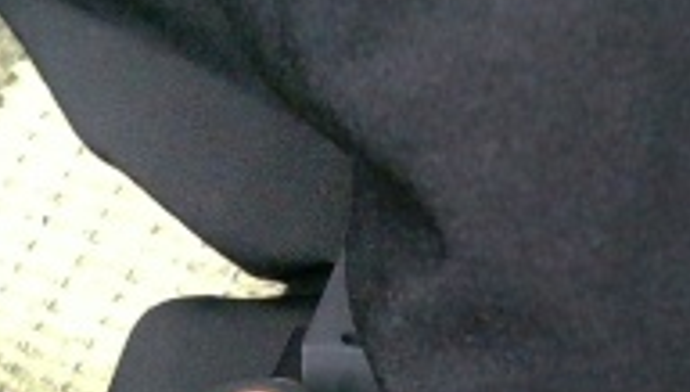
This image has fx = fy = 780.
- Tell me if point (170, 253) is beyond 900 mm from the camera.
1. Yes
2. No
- 2.
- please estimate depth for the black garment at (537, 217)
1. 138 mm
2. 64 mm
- 2.
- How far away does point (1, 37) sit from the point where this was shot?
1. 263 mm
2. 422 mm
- 2.
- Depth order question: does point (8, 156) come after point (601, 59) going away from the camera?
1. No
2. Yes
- 2.
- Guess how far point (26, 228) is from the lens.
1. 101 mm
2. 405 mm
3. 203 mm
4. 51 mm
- 2.
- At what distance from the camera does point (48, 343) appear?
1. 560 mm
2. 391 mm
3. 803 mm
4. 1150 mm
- 2.
